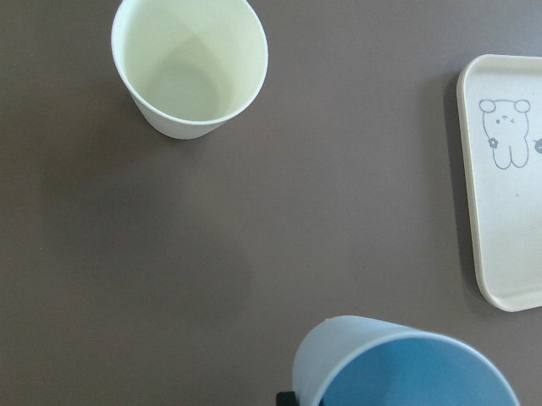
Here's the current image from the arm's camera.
foreground pick, the spot at pixel [372, 188] vs the spot at pixel [163, 99]: The spot at pixel [163, 99].
the spot at pixel [211, 311] camera distance: 270 mm.
the spot at pixel [438, 41] observed depth: 339 mm.
the spot at pixel [179, 61] depth: 269 mm.
camera-to-spot at pixel [246, 353] distance: 276 mm.
